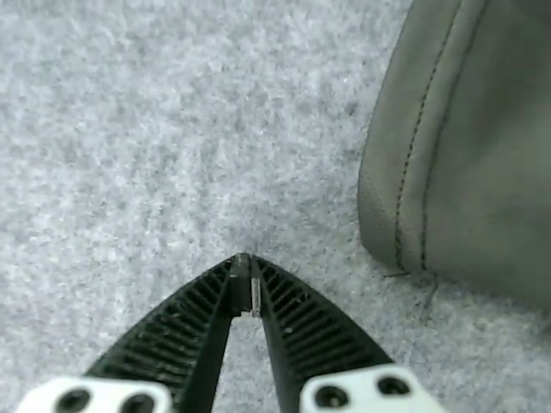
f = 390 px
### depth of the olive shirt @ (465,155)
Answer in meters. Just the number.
0.108

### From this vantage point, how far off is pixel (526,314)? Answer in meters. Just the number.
0.127

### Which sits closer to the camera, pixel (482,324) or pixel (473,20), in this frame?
pixel (473,20)

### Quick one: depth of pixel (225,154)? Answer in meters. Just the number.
0.119

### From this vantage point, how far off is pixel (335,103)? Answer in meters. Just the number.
0.116

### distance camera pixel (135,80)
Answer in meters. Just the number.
0.116

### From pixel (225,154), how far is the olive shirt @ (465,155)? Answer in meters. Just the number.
0.068

